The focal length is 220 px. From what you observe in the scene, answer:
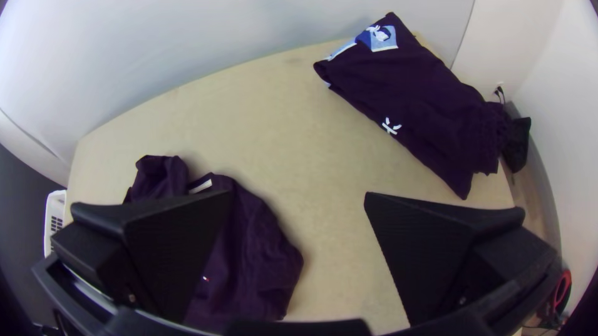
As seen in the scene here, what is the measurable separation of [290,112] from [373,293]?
302 mm

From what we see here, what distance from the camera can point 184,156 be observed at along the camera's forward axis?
360 mm

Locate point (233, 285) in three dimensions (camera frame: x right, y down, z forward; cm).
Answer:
(-8.2, 15.3, 23.9)

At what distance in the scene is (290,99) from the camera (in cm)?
36.0

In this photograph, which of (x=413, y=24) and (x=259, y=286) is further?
(x=413, y=24)

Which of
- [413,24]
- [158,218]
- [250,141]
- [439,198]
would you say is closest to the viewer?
[158,218]

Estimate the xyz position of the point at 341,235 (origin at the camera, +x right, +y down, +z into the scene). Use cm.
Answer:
(5.5, 8.9, 26.9)

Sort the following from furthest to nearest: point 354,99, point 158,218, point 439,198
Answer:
point 354,99 > point 439,198 > point 158,218

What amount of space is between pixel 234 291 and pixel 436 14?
2.495 feet

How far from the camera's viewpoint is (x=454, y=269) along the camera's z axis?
0.046m

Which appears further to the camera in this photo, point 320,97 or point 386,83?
point 320,97

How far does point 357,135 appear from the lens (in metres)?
0.314

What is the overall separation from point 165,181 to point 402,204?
353 millimetres

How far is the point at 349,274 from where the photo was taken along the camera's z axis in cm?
24.8

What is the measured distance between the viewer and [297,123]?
0.340 meters

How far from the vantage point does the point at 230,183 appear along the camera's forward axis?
11.93 inches

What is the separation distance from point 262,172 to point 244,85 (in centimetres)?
19.3

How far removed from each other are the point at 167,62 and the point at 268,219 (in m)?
0.449

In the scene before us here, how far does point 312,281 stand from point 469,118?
302 millimetres

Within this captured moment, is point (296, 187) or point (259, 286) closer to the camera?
point (259, 286)

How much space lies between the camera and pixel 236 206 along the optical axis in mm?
291

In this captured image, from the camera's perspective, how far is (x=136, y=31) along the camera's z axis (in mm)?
301

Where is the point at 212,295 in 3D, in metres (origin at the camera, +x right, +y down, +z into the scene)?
(-0.112, 0.172, 0.231)
